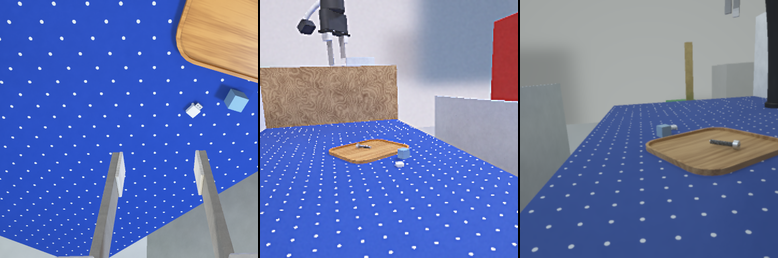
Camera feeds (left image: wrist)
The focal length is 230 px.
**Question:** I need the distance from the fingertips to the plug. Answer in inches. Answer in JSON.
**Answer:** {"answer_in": 12.7}

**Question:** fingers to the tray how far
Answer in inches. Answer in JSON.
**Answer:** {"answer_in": 13.1}

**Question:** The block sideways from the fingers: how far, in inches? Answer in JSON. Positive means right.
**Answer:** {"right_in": 5.7}

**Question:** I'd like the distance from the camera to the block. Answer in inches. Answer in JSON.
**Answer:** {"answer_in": 16.4}

